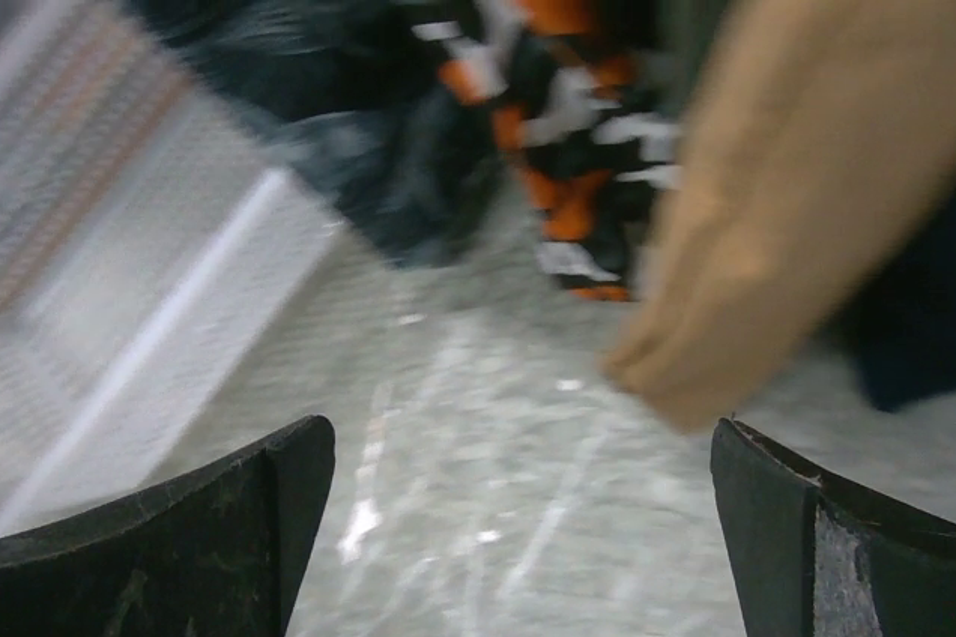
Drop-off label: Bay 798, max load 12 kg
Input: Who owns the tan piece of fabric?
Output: Can't tell from the photo.
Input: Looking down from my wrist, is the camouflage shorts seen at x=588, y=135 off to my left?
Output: No
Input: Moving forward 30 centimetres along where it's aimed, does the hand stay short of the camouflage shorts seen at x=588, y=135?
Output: No
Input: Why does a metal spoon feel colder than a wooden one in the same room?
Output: Metal conducts heat away from your hand faster than wood does.
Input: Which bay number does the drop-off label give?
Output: The label gives Bay 798.
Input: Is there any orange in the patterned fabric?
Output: Yes, the patterned fabric has orange patches.
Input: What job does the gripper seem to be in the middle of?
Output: It seems to be handling or sorting pieces of clothing or fabric.
